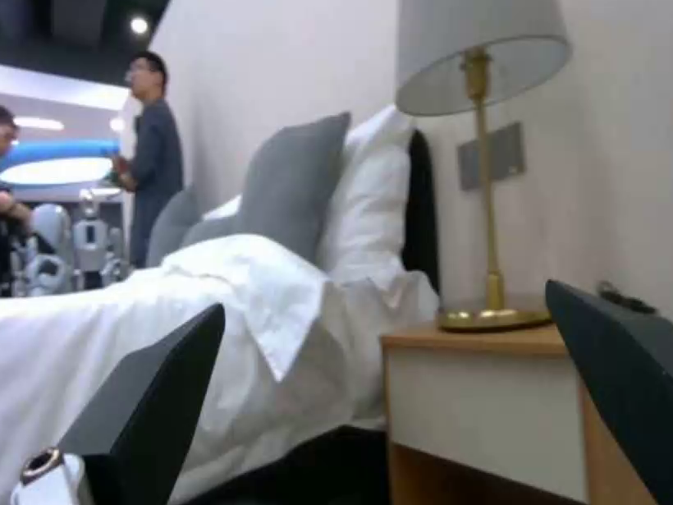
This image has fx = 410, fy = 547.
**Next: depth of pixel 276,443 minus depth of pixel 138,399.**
about 23.5 inches

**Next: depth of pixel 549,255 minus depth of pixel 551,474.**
about 12.4 inches

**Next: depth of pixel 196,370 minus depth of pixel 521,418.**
about -18.2 inches

